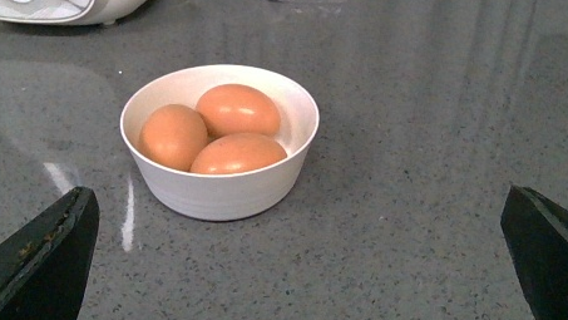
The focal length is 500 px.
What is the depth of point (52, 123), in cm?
37.4
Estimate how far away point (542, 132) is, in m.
0.364
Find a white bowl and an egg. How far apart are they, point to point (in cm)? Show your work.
White bowl: at (245, 195), depth ≈ 26.8 cm
Egg: at (237, 152), depth ≈ 27.4 cm
Gap across the image ≈ 2.3 cm
Depth gap = 27.4 - 26.8 = 0.6 cm
Total distance = √(gap across the image² + depth gap²) = √(2.3² + 0.6²) = 2.4 cm
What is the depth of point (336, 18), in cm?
55.4
